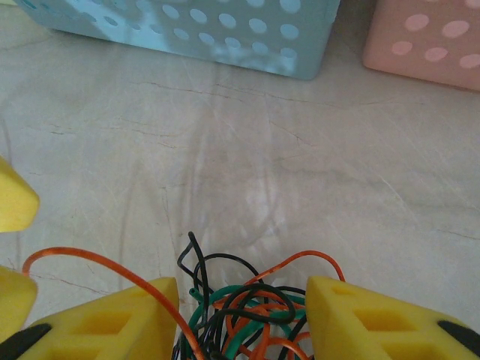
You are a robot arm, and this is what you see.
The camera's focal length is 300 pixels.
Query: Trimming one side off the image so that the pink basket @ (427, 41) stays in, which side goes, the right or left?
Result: Left.
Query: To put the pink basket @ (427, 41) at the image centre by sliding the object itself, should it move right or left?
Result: Left.
